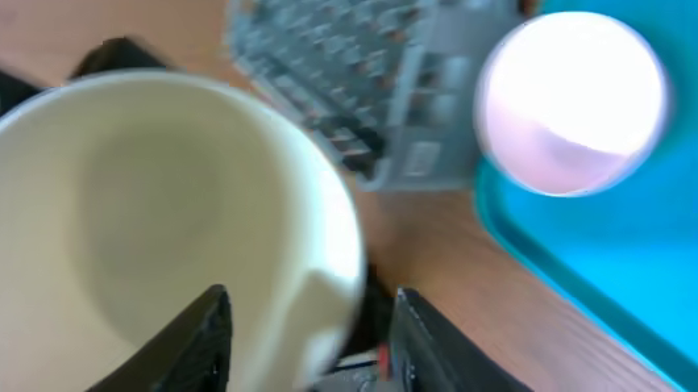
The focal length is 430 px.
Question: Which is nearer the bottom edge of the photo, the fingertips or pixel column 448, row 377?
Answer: pixel column 448, row 377

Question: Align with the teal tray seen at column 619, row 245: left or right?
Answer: right

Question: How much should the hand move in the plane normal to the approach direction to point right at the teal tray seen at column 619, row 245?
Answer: 21.2 cm to the right and 10.7 cm down

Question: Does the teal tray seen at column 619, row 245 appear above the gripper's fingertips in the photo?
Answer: yes

